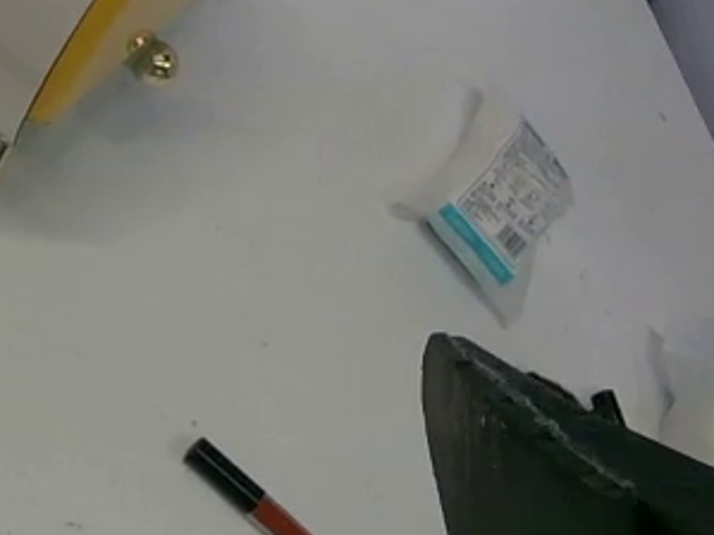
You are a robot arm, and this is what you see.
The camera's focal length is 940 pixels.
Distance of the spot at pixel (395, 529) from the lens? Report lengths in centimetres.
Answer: 47.8 centimetres
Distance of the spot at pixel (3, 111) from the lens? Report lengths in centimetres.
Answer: 33.0 centimetres
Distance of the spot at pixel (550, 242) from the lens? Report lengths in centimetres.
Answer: 67.4 centimetres
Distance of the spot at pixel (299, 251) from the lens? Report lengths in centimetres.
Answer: 51.8 centimetres
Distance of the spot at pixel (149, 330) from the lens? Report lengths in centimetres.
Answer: 43.5 centimetres
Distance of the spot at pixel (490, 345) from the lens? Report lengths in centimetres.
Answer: 58.5 centimetres
